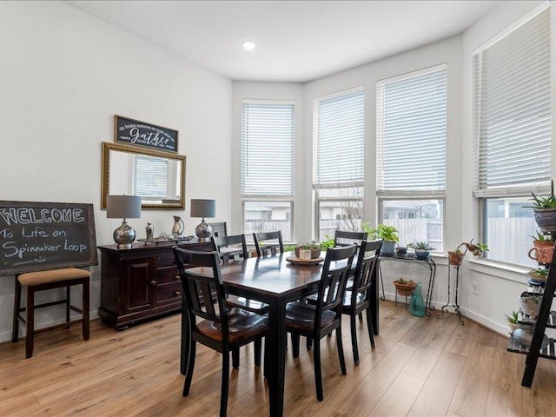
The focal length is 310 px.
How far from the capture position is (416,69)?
4051 millimetres

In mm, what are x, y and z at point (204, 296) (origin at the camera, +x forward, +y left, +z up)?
(1912, 451, -542)

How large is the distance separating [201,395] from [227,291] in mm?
712

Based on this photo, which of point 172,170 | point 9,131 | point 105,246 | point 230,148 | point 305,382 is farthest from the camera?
point 230,148

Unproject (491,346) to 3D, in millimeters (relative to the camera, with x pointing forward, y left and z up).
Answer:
(2824, -1935, -1250)

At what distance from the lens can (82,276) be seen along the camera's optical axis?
9.33 ft

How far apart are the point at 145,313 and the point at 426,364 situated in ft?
8.93

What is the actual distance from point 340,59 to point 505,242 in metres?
3.06

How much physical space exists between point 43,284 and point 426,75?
476 cm

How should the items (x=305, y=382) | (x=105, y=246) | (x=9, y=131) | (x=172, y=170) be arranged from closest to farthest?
(x=305, y=382)
(x=9, y=131)
(x=105, y=246)
(x=172, y=170)

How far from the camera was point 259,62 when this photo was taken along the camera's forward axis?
4406mm

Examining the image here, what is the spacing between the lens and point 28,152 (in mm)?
2965

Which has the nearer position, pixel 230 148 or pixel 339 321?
pixel 339 321

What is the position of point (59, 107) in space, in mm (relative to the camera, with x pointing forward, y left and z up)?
(3164, 2221, 1029)

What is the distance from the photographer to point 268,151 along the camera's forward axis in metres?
5.09

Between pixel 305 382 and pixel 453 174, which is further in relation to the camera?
pixel 453 174

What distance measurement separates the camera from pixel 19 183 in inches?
115

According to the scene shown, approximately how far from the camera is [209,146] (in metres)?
4.72

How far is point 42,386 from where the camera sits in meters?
2.17

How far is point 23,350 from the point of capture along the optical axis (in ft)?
8.81

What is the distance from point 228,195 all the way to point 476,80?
141 inches

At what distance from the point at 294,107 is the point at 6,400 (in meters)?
4.69
